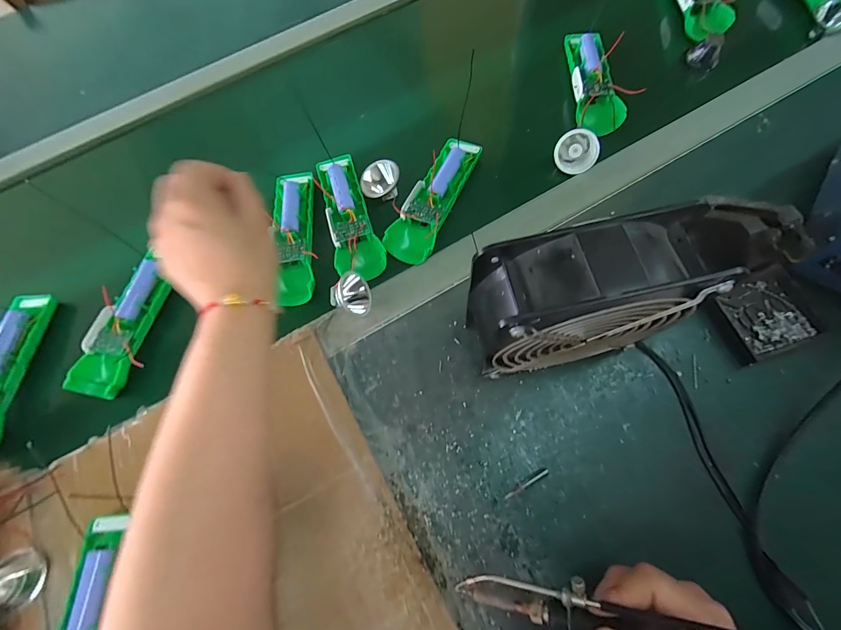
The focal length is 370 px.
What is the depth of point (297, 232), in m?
0.386
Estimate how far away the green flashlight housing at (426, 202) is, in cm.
40.6
